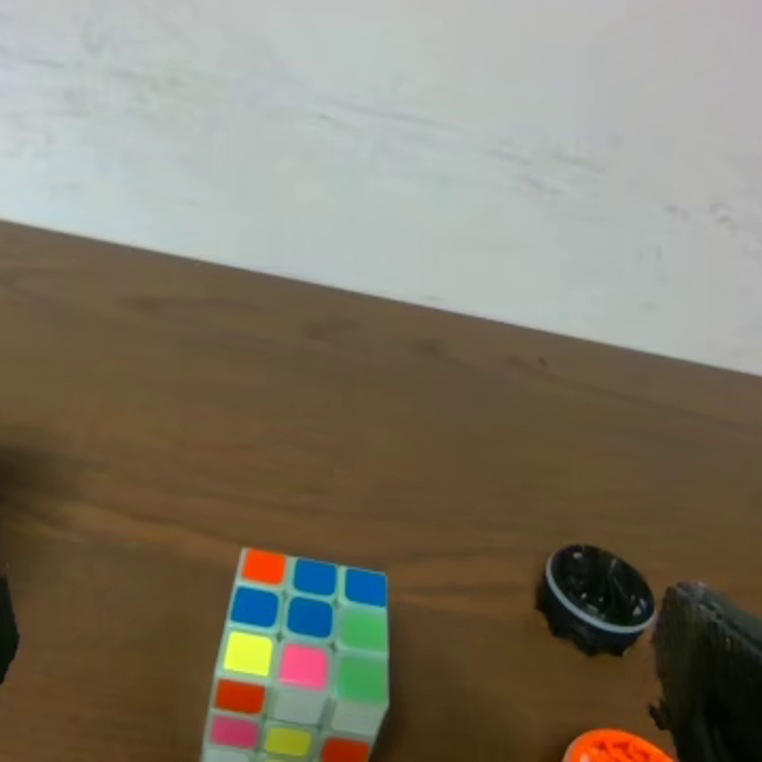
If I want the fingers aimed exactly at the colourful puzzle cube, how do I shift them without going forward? 9 mm left / 111 mm down.
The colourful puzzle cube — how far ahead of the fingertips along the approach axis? About 80 mm.
